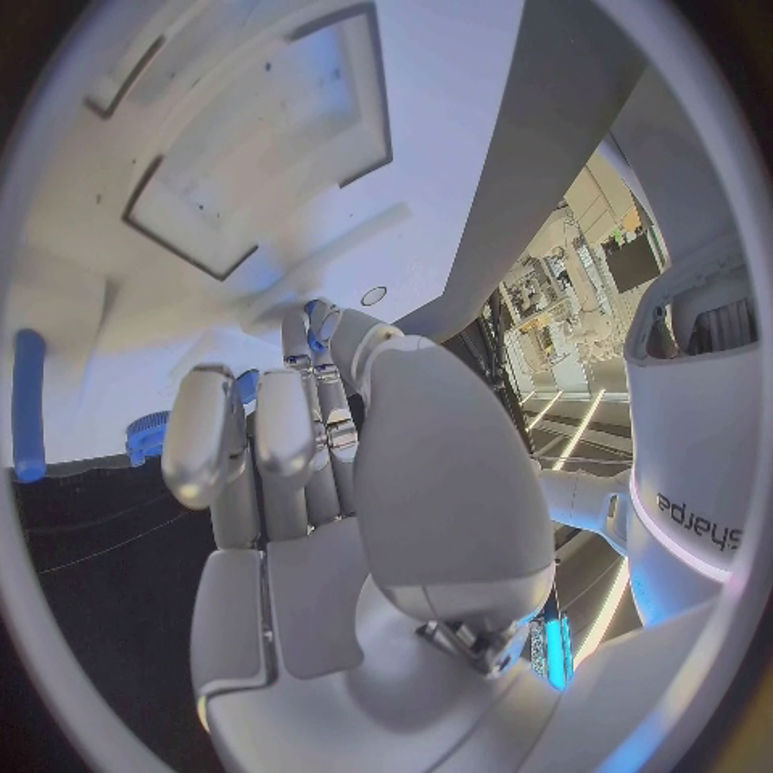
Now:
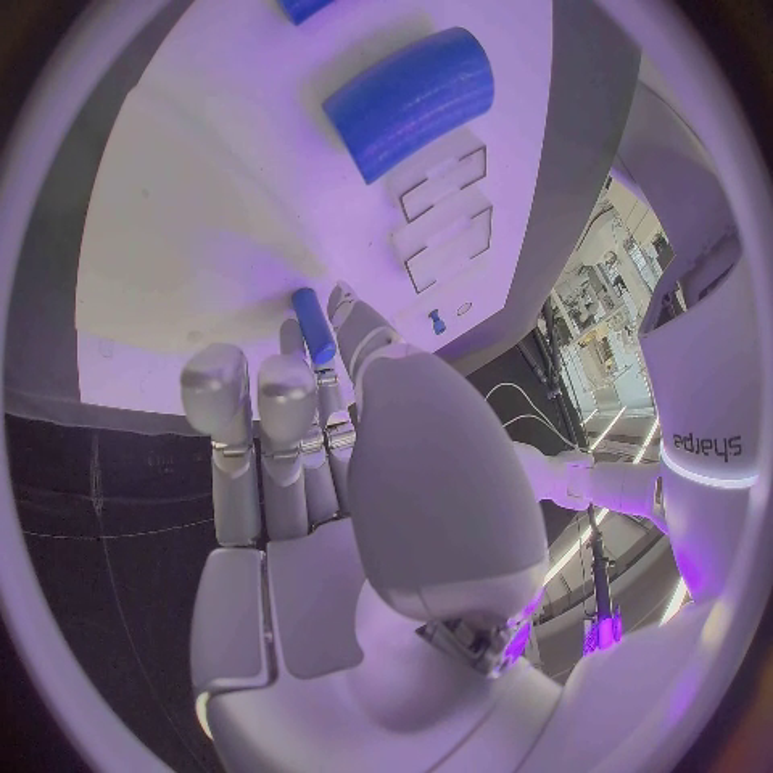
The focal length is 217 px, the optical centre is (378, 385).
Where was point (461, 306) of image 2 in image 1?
[369, 292]
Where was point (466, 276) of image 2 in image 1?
[367, 240]
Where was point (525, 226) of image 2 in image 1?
[485, 163]
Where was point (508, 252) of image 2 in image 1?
[450, 205]
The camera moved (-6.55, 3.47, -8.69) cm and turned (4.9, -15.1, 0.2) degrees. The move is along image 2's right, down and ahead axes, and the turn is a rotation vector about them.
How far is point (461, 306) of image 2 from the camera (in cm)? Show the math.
In image 1: (369, 292)
Lens distortion: too large to triangulate
Depth by eye ≈ 24.6 cm
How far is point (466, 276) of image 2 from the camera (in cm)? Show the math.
In image 1: (367, 240)
Lens distortion: too large to triangulate
Depth by eye ≈ 19.8 cm
